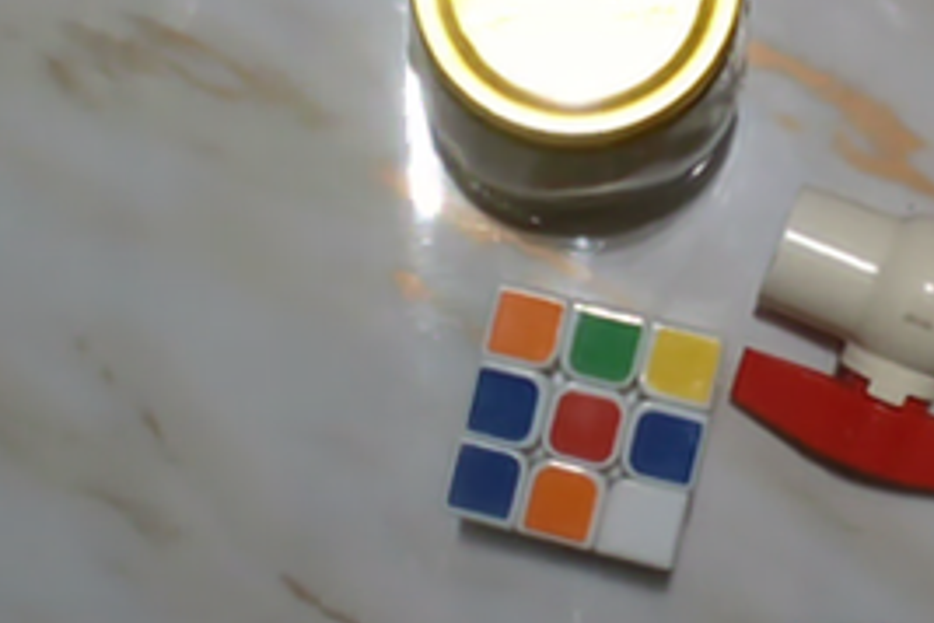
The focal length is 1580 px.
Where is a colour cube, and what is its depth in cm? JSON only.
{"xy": [596, 379], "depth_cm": 35.8}
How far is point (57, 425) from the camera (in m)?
0.416
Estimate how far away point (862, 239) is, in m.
0.383
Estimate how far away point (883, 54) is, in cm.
41.8
